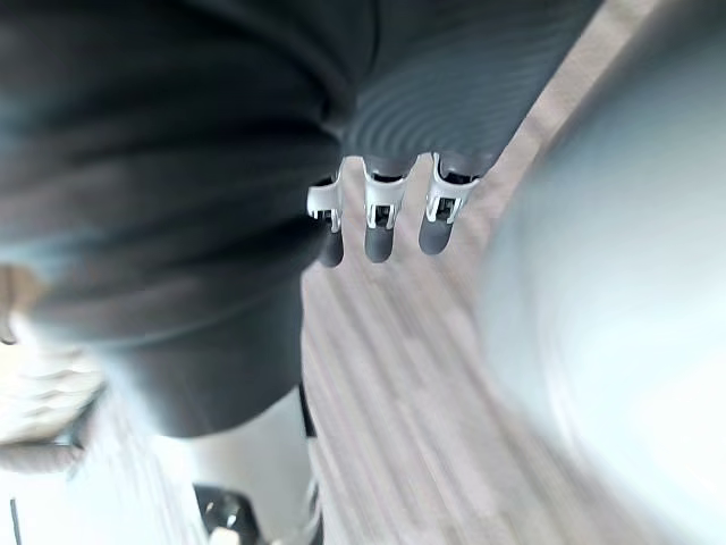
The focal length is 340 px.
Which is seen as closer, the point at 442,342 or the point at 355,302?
the point at 442,342

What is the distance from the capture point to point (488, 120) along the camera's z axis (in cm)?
7.3

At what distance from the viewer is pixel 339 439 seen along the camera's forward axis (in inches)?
32.44

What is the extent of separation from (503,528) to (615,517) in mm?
179

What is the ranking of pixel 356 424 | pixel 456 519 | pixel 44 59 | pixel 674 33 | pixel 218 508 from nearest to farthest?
pixel 44 59 < pixel 218 508 < pixel 674 33 < pixel 456 519 < pixel 356 424

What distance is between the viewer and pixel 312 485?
0.08 meters

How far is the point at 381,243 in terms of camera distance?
7.46 inches

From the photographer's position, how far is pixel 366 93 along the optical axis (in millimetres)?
59

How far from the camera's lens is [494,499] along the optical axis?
607 mm

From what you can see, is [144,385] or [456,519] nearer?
[144,385]

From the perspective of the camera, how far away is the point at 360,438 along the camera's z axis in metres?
0.79

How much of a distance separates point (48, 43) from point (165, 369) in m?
0.04

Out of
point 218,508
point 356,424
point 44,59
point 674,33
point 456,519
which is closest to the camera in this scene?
point 44,59

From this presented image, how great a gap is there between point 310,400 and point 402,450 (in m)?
0.27

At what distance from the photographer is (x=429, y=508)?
684mm

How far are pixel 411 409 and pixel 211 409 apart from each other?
0.72m

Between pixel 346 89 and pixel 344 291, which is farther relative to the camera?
pixel 344 291

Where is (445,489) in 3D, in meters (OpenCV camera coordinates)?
(0.175, 0.393, 0.664)

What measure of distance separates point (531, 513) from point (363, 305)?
48.4 cm

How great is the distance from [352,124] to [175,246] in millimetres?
40

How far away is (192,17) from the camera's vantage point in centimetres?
3.8

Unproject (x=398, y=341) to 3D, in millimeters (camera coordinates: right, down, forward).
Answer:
(94, 117, 734)

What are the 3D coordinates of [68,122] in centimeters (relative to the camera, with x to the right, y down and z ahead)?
(-3.0, -1.7, 3.5)
